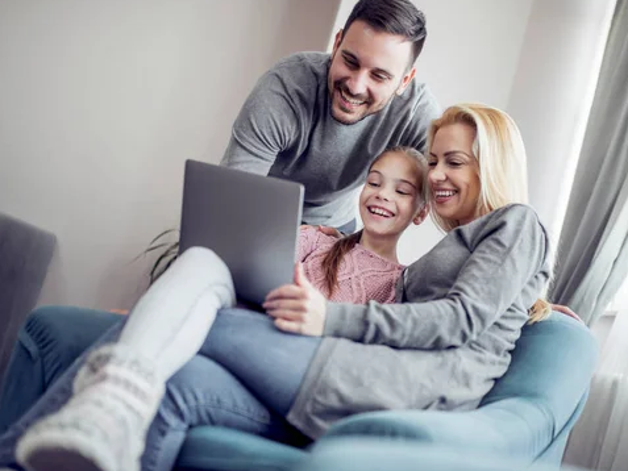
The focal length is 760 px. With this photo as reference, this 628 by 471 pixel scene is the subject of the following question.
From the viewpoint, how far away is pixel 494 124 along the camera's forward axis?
1590 millimetres

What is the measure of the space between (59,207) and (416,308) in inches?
84.6

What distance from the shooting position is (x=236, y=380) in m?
1.19

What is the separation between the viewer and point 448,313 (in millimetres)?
1253

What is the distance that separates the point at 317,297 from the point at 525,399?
1.37 ft

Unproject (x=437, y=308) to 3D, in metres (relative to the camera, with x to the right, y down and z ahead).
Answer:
(0.20, 0.12, 1.25)

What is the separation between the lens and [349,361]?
1.17 meters

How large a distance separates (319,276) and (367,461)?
43.3 inches

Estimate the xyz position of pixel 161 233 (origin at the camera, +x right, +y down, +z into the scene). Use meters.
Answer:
(-0.60, -0.01, 3.01)

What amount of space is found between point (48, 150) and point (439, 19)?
63.7 inches

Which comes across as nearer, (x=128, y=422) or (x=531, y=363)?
(x=128, y=422)

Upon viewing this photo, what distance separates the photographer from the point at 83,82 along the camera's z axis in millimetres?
3091

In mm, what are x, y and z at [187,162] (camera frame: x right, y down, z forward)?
(-217, -126, 1313)

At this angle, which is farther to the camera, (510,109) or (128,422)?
(510,109)

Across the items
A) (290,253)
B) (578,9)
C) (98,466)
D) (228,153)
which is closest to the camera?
(98,466)

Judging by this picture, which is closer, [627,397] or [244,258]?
[244,258]

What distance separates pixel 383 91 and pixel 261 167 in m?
0.36

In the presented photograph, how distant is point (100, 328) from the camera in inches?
54.4

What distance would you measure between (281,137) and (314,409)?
0.96 metres

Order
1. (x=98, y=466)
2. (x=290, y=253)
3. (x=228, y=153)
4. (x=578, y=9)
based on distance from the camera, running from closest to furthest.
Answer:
(x=98, y=466) < (x=290, y=253) < (x=228, y=153) < (x=578, y=9)

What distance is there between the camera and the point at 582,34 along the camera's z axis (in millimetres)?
2881

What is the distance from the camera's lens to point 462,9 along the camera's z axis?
9.55 ft

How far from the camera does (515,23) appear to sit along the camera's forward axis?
2.98 meters
